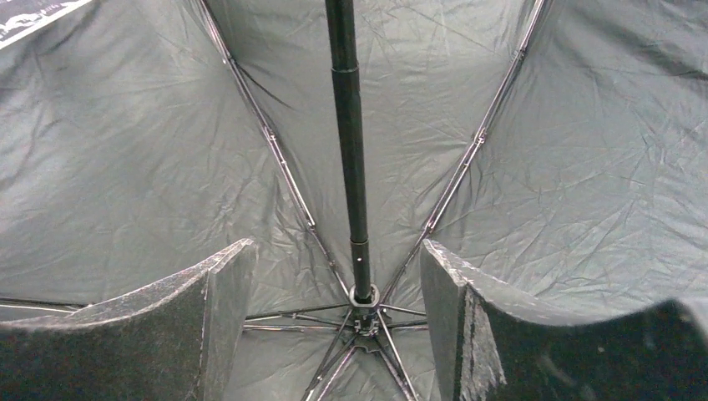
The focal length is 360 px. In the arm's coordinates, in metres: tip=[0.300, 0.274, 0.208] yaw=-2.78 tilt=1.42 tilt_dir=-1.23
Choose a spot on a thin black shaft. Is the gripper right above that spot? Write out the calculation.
Thin black shaft: pixel (347, 142)
Where the gripper would land: (317, 337)
Offset right in the image: about 0.001 m
Offset up in the image: about 0.029 m
Image right, in the arm's axes = (cos(yaw), sin(yaw)) = (cos(-2.78), sin(-2.78)) = (-0.935, -0.354)
Image up, in the arm's axes = (-sin(yaw), cos(yaw)) = (0.354, -0.935)
Move = offset right * image right + offset up * image up = 0.001 * (-0.935, -0.354) + 0.029 * (0.354, -0.935) = (0.009, -0.027) m
Target = tip + move = (0.300, 0.274) + (0.009, -0.027) = (0.309, 0.247) m
Length of the move = sqrt(0.009^2 + (-0.027)^2) = 0.028 m
Lined up (within 0.02 m)? 0.028 >= 0.02, so no
